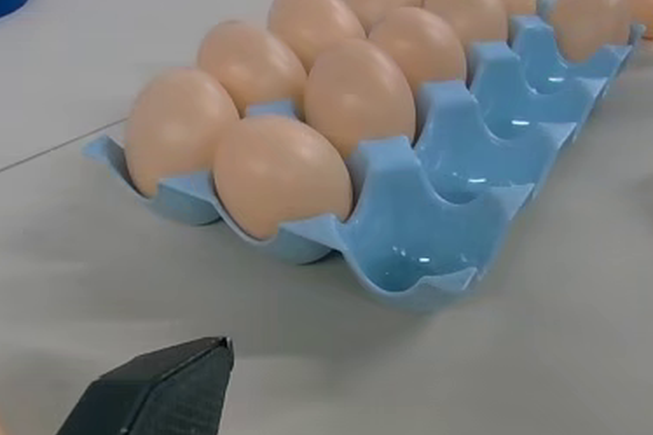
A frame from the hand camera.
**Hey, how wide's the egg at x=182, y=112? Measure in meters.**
Around 0.038 m, I'd say.

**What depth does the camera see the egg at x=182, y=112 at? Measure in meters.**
The egg at x=182, y=112 sits about 0.222 m away.

